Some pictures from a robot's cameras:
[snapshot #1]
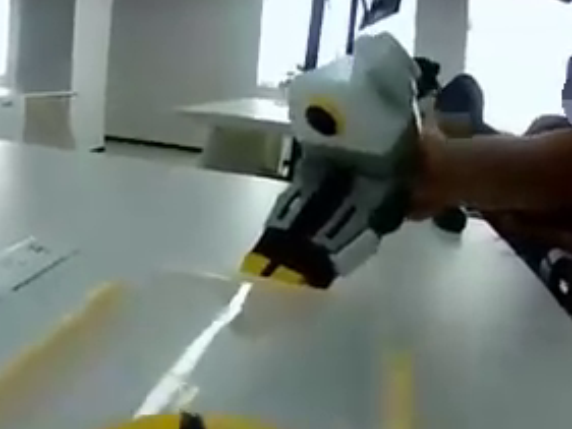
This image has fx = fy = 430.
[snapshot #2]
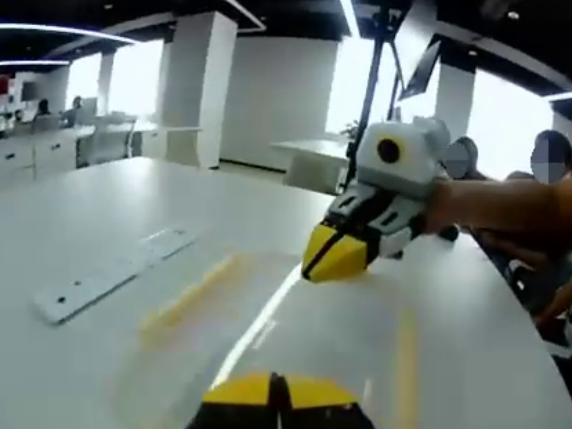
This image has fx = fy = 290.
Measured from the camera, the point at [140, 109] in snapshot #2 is 17.6 ft away.
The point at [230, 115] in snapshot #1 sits 7.3 ft from the camera.
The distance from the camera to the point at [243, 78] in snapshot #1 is 16.3 ft.
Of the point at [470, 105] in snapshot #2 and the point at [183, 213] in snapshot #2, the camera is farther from the point at [470, 105] in snapshot #2.
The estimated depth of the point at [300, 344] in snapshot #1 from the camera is 1.0 ft.
